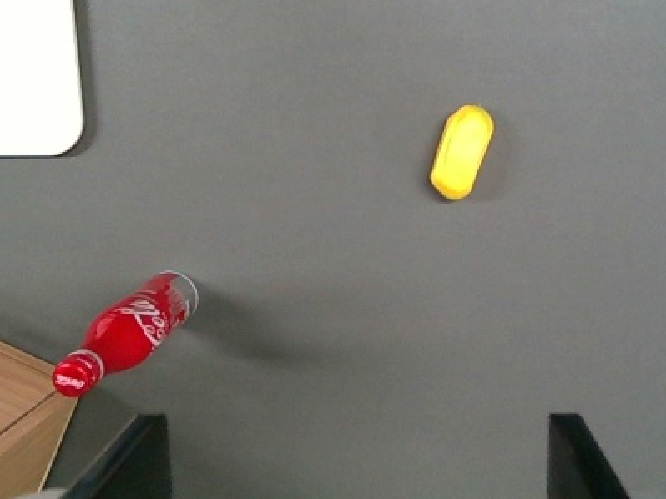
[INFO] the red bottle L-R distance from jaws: 19.9 centimeters to the left.
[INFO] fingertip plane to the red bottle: 35.8 centimeters.
